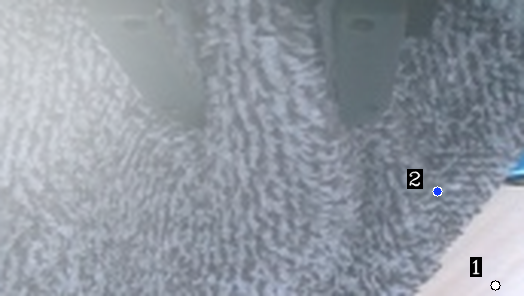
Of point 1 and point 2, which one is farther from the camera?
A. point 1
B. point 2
A
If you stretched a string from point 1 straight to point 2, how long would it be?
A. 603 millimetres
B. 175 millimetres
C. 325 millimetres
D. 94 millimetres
D
